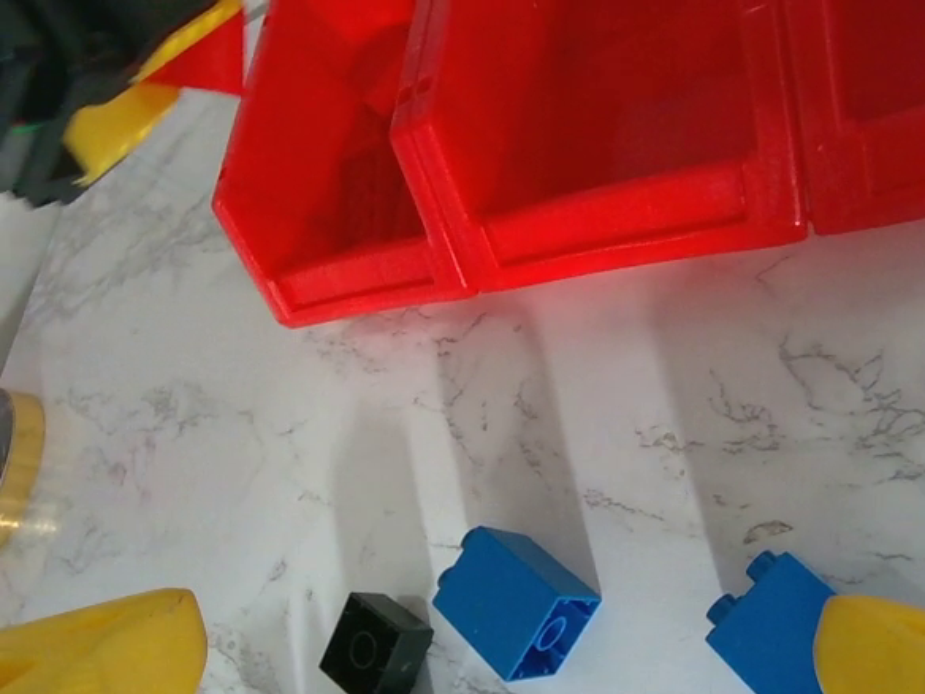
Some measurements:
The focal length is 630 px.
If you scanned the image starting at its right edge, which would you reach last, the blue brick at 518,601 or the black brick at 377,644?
The black brick.

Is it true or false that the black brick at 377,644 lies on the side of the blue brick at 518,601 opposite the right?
True.

